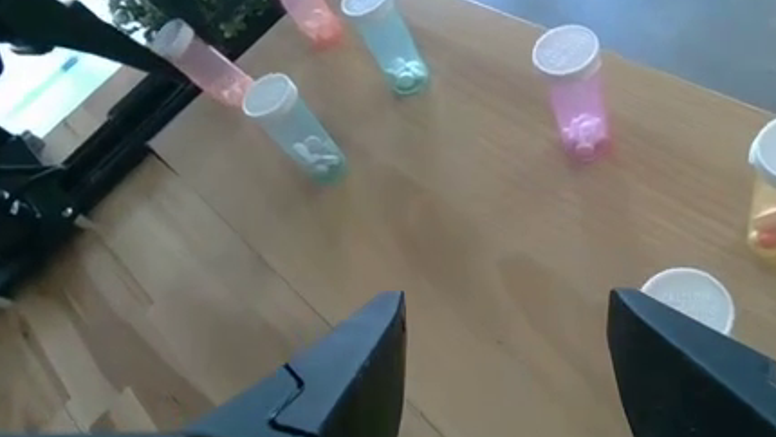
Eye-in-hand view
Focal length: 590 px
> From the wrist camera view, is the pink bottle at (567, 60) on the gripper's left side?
no
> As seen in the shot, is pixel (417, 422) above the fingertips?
No.
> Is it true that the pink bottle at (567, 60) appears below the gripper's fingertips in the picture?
No.
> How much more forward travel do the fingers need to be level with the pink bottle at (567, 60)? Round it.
Approx. 5 inches.
